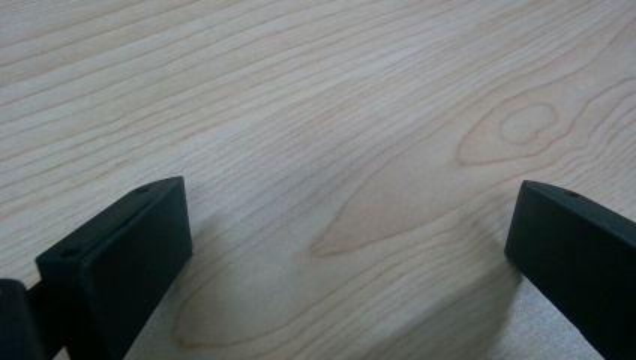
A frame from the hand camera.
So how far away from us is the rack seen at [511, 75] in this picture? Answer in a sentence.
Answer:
I can't tell, because I don't see any rack.
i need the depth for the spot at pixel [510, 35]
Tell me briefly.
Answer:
About 5.3 in.
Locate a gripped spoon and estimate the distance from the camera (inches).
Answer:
There isn't a gripped spoon in this view.
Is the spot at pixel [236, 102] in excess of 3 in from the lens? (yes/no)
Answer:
yes
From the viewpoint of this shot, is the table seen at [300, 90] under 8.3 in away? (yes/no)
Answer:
yes
